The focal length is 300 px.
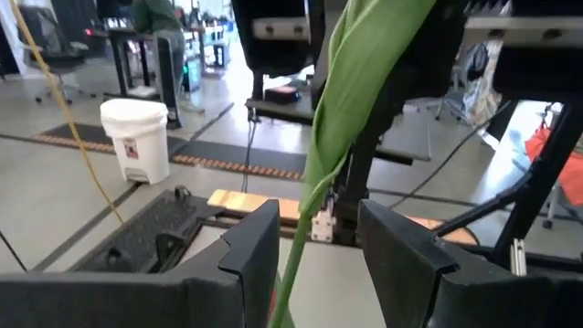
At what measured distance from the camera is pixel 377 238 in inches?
3.50

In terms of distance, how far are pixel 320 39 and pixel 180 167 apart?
2704mm

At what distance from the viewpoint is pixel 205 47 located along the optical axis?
532.7 centimetres

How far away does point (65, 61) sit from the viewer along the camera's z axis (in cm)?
377.7

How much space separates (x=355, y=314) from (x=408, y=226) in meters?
0.554

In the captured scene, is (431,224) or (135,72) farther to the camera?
(135,72)

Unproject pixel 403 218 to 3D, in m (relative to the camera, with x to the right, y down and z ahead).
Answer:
(0.033, 0.016, 0.086)

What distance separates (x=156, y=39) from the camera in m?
3.074

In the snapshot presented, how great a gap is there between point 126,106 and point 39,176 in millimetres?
1010

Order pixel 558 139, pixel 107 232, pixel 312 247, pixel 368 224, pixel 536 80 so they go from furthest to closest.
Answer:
1. pixel 107 232
2. pixel 312 247
3. pixel 558 139
4. pixel 536 80
5. pixel 368 224

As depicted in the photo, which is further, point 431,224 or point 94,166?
point 94,166

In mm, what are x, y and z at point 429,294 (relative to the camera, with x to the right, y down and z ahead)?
(30, 28, 63)

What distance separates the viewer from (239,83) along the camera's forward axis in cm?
517.3

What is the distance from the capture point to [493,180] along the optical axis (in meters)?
2.905

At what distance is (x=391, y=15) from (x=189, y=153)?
2987mm

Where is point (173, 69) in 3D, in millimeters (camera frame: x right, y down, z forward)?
(-1302, -1036, 3266)

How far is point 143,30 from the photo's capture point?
332.6cm

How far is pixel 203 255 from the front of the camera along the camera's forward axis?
6.5 cm

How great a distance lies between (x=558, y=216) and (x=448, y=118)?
7.770 ft

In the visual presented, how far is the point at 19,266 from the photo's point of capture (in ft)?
5.354

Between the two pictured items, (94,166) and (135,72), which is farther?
(135,72)

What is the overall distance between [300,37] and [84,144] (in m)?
3.394

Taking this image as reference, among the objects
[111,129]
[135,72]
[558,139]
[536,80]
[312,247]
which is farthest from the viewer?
[135,72]
